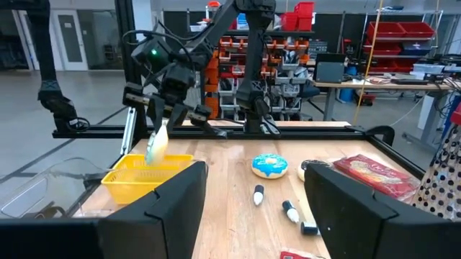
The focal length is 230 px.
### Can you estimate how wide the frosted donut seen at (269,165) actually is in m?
0.082

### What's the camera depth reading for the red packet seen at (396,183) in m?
0.488

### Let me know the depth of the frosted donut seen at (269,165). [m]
0.531

